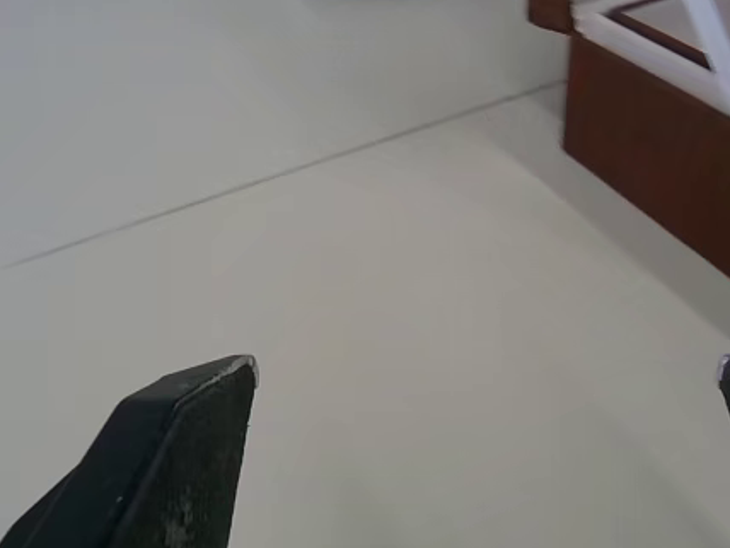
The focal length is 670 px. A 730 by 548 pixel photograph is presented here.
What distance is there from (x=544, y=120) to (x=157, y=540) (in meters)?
0.276

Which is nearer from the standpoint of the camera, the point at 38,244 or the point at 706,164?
the point at 706,164

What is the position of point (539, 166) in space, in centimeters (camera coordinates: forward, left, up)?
(27.8, -7.3, 4.5)

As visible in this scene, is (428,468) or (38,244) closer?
(428,468)

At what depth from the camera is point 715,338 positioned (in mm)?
196

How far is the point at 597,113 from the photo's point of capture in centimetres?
25.5

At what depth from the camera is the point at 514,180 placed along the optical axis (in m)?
0.273

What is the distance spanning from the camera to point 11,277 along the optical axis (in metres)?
0.265

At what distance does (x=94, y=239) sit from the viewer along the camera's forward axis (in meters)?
0.276

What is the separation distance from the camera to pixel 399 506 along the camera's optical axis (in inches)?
6.45

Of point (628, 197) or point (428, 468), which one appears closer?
point (428, 468)

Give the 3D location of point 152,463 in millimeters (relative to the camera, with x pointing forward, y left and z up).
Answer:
(67, 21, -19)

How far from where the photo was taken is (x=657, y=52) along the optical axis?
0.220 meters

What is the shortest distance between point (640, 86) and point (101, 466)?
219mm

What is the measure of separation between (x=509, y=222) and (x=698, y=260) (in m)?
0.069

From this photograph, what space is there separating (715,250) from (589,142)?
0.235ft

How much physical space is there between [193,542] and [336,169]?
23.0 cm

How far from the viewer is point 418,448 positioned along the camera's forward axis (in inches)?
6.98

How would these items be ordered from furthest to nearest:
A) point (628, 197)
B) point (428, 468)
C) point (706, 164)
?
point (628, 197) > point (706, 164) > point (428, 468)

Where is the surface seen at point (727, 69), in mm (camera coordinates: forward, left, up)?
(194, -109, 62)

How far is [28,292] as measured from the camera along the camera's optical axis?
0.256 m

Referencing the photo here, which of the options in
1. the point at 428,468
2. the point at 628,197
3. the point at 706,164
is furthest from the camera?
the point at 628,197
